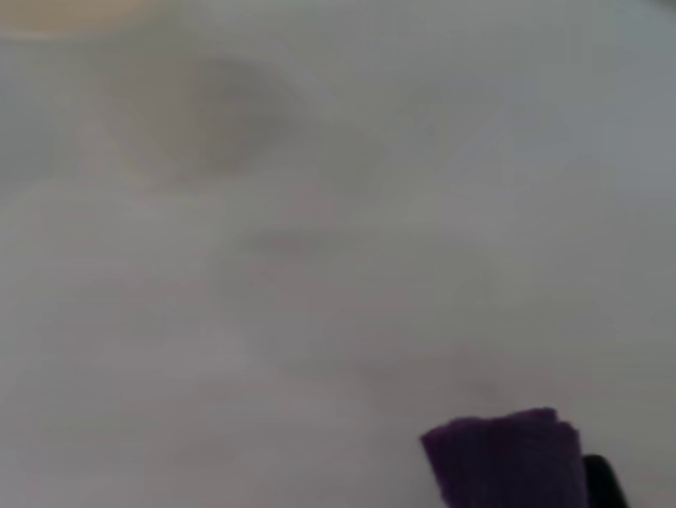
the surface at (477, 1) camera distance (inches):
15.6
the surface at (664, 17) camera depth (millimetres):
382
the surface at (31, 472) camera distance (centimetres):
26.8
